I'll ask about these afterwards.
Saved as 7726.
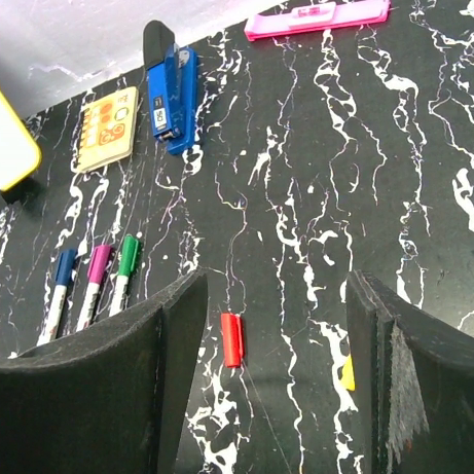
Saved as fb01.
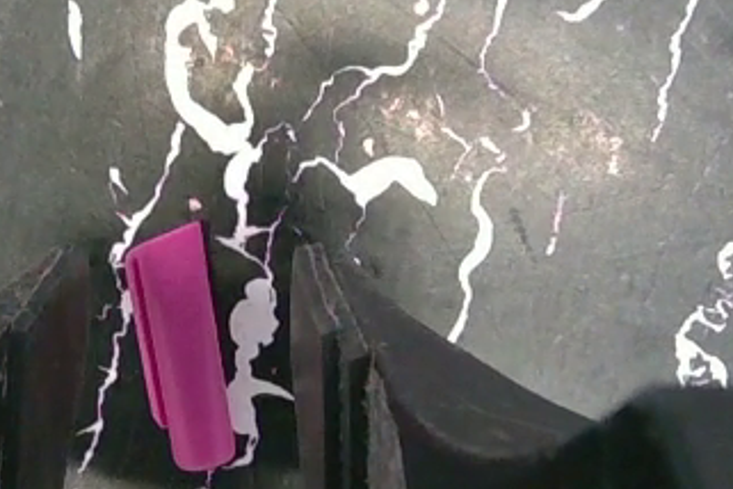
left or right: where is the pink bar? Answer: left
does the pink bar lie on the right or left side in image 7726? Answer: right
